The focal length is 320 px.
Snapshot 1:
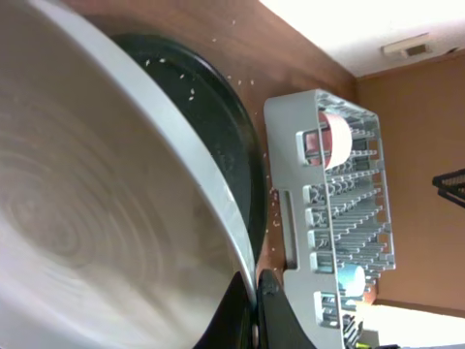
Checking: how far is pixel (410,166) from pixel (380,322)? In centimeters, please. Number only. 56.3
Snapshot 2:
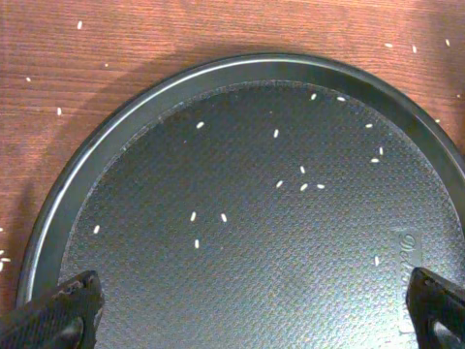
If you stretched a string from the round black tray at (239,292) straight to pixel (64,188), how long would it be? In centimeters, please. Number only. 14.2
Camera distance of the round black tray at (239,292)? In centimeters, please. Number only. 23.5
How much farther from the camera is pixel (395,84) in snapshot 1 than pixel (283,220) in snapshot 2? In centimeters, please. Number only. 80.1
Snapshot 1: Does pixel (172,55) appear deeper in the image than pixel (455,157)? nope
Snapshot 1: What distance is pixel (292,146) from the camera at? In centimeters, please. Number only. 56.0
